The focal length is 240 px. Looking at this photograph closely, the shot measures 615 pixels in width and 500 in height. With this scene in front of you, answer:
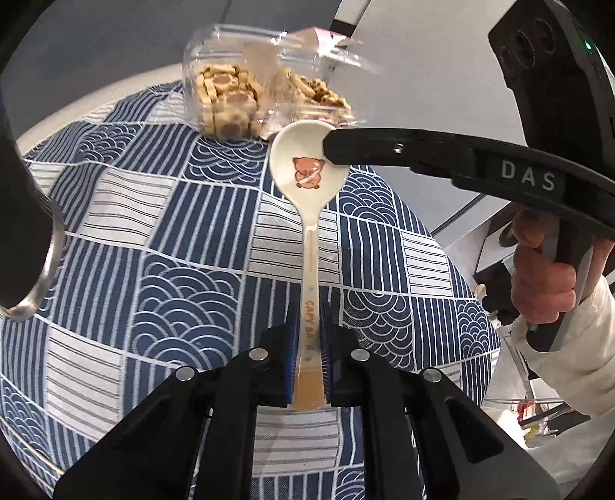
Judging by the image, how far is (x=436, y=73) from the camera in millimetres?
320

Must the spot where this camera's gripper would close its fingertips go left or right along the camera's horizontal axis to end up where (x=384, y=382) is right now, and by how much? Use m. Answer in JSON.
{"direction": "right", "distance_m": 0.025}

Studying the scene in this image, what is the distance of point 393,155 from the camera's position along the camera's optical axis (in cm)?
9.5

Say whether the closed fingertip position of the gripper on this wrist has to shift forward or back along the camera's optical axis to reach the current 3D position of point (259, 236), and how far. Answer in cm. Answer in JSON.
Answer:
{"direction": "forward", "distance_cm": 4.9}

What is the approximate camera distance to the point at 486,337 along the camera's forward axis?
225 millimetres

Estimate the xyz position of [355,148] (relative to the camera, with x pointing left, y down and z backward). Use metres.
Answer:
(-0.024, -0.049, -0.105)

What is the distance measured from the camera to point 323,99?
272 millimetres

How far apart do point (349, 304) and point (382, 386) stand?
119 millimetres

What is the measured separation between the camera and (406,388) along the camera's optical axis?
6.7cm

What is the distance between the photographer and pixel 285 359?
8.0cm

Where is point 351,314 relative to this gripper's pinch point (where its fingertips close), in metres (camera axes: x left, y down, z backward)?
(-0.035, 0.015, -0.047)

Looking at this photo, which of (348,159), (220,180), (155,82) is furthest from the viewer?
(155,82)

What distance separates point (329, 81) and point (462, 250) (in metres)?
1.560

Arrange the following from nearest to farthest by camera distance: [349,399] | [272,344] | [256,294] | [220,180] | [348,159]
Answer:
1. [349,399]
2. [272,344]
3. [348,159]
4. [256,294]
5. [220,180]

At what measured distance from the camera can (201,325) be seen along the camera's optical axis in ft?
0.446

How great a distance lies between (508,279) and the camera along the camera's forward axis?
4.014 ft

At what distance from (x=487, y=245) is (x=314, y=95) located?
6.596ft

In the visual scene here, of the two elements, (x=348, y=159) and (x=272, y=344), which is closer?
(x=272, y=344)

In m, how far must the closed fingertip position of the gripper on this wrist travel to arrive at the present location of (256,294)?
0.045

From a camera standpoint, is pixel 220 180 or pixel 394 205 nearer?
pixel 220 180

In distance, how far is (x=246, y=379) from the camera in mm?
65

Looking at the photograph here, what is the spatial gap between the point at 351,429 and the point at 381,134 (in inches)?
7.38

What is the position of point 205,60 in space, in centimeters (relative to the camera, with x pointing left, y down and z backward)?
(12.8, -23.9, -20.5)

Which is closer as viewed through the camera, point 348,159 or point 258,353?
point 258,353

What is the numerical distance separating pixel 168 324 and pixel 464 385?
0.283m

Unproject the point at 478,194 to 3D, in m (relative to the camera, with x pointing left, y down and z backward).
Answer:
(-0.361, -0.119, -0.392)

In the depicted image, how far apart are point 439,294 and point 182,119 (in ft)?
1.109
